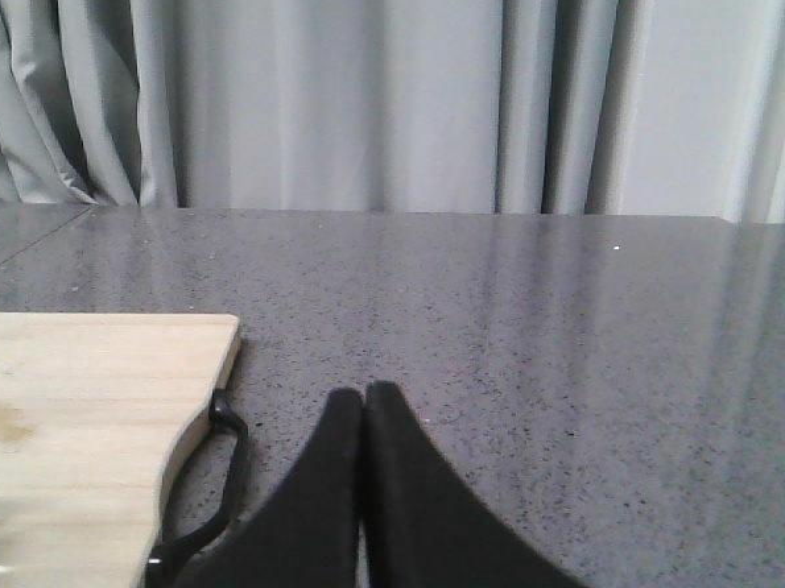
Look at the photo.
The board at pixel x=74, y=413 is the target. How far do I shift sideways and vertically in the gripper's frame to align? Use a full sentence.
The in-plane displacement from the gripper axis to the board at pixel x=74, y=413 amounts to 12.7 centimeters to the left and 9.3 centimeters down.
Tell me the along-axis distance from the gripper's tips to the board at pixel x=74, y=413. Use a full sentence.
The remaining forward travel before the fingers are even with the board at pixel x=74, y=413 is 14.6 centimeters.
